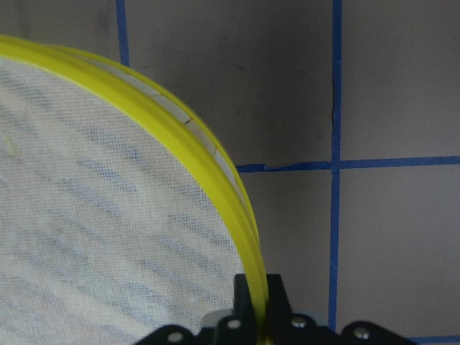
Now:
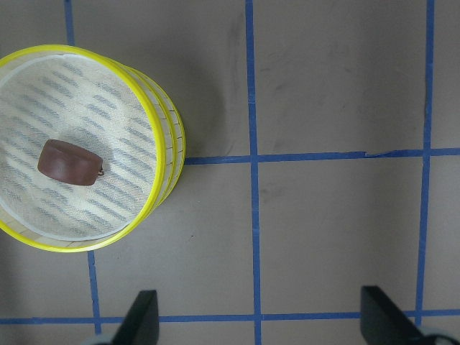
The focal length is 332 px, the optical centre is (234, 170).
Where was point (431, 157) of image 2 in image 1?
[341, 170]
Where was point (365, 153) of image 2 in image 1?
[264, 166]
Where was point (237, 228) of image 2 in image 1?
hidden
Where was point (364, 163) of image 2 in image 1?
[263, 177]
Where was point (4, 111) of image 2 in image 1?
out of view
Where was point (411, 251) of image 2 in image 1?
[321, 276]
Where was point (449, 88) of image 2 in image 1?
[361, 89]
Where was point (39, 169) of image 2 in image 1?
out of view
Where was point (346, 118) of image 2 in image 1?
[241, 125]
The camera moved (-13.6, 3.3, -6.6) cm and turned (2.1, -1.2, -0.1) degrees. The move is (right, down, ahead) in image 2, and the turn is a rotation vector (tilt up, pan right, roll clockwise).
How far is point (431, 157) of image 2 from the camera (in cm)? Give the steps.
Same point in image 1: (341, 170)
Lens distortion: small
Without the rotation = (341, 170) rotated by (-2.1, 1.2, 0.1) degrees = (349, 182)
Parallax in x = 349 - 431 = -82 px
Pixels from centre = 349 - 234 = 115 px
Depth = (focal length * move right - pixels from centre * move ahead) / parallax = (332 * (-13.6) - 115 * (-6.6)) / (-82) = (-4515.2 - (-759)) / (-82) = -3756.2 / (-82) = 45.8 cm
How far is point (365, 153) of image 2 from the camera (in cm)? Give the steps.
Same point in image 1: (264, 166)
Lens distortion: small
Without the rotation = (264, 166) rotated by (-2.1, 1.2, 0.1) degrees = (271, 178)
Parallax in x = 271 - 365 = -94 px
Pixels from centre = 271 - 234 = 37 px
Depth = (focal length * move right - pixels from centre * move ahead) / parallax = (332 * (-13.6) - 37 * (-6.6)) / (-94) = (-4515.2 - (-244.2)) / (-94) = -4271 / (-94) = 45.4 cm
